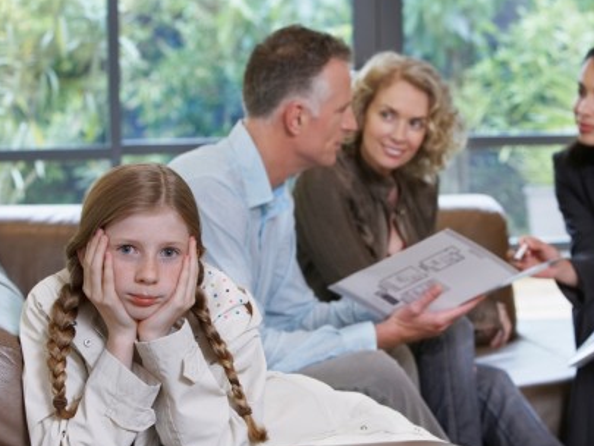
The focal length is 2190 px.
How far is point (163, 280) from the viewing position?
11.1 feet

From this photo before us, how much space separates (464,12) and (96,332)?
4746 mm

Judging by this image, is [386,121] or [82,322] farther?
[386,121]

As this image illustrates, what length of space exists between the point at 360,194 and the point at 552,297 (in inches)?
107

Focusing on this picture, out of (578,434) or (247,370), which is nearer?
(247,370)

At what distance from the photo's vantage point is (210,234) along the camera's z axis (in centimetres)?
435

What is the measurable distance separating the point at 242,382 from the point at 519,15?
468 cm

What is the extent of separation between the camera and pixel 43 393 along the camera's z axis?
339 centimetres

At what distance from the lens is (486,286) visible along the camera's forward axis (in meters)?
4.81

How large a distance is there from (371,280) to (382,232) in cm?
62

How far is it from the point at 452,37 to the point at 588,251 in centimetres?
239

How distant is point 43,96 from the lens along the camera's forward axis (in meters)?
7.50

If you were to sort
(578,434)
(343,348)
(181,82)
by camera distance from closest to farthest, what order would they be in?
(343,348) < (578,434) < (181,82)

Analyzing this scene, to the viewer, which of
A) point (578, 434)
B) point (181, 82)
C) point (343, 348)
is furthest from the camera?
point (181, 82)

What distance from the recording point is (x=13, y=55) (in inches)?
293

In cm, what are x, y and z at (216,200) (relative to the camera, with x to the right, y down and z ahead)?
(-16, -5, 441)

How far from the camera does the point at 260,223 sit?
15.2 ft

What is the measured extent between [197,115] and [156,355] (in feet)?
14.6

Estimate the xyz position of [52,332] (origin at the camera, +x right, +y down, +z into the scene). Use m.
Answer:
(-0.38, 0.17, 3.37)

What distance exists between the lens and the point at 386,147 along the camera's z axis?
17.4 feet

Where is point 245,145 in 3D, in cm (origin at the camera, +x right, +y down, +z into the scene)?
(-11, -16, 462)

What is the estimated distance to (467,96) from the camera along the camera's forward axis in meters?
8.08

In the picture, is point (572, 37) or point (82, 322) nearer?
point (82, 322)
